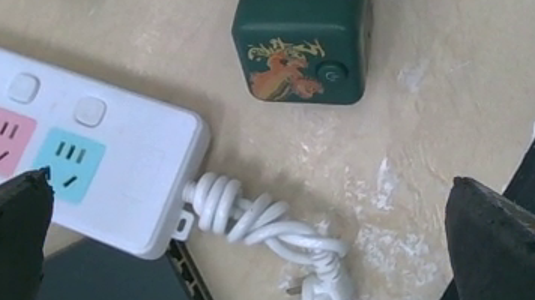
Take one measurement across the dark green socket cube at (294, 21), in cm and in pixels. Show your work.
Real size ≈ 5.9 cm
Edges: (235, 19), (370, 25)
Size in pixels = √((370 - 235)² + (25 - 19)²) = 135 px
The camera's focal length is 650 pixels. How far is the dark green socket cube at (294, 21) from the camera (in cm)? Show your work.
Depth = focal length × real size / size in pixels = 650 × 5.9 / 135 = 28.4 cm
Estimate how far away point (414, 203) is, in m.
0.348
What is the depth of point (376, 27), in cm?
34.3
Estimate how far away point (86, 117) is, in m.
0.345
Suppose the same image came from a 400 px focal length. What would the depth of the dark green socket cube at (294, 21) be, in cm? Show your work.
Depth = focal length × real size / size in pixels = 400 × 5.9 / 135 = 17.5 cm
